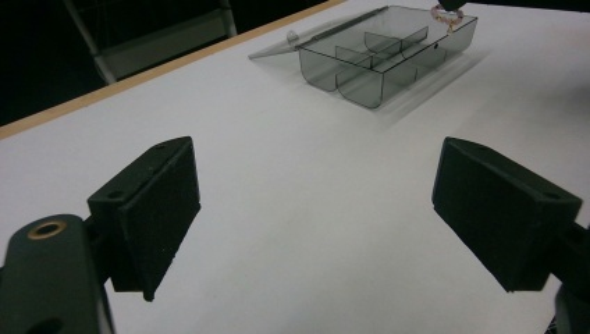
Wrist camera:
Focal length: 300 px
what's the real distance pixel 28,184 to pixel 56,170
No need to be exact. Roughly 3 centimeters in a straight line.
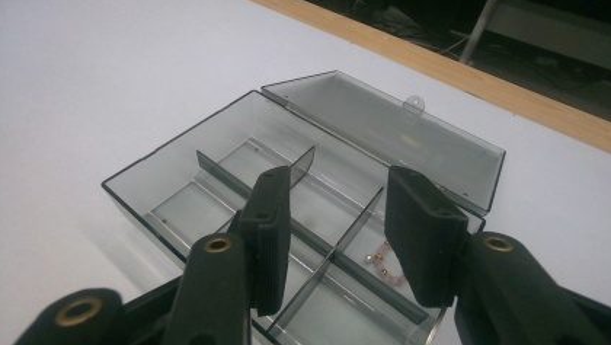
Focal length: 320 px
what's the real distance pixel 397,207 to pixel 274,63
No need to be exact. Roughly 30 centimeters in a straight line.
